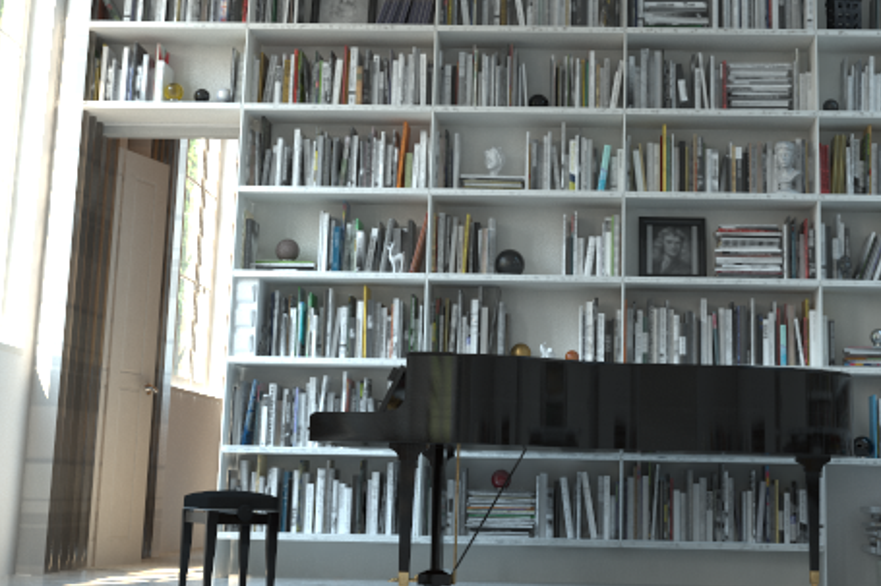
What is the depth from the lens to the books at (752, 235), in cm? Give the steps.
Edge pixels: (714, 232), (781, 234)
Physical size parallel to the image plane ~ 29.4 cm
Size in pixels = sqrt((781 - 714)**2 + (234 - 232)**2) = 67 px
Focal length ~ 1720 px
Depth = focal length * physical size / size in pixels = 1720 * 29.4 / 67 = 754.7 cm
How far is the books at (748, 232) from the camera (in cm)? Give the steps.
Edge pixels: (714, 232), (783, 232)
Physical size parallel to the image plane ~ 30.2 cm
Size in pixels = 783 - 714 = 69 px
Depth = focal length * physical size / size in pixels = 1720 * 30.2 / 69 = 752.8 cm
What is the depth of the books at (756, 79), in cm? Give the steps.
Edge pixels: (729, 79), (789, 79)
Physical size parallel to the image plane ~ 27.2 cm
Size in pixels = 789 - 729 = 60 px
Depth = focal length * physical size / size in pixels = 1720 * 27.2 / 60 = 779.7 cm
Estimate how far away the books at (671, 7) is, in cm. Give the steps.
Edge pixels: (643, 7), (707, 7)
Physical size parallel to the image plane ~ 29.1 cm
Size in pixels = 707 - 643 = 64 px
Depth = focal length * physical size / size in pixels = 1720 * 29.1 / 64 = 782.1 cm
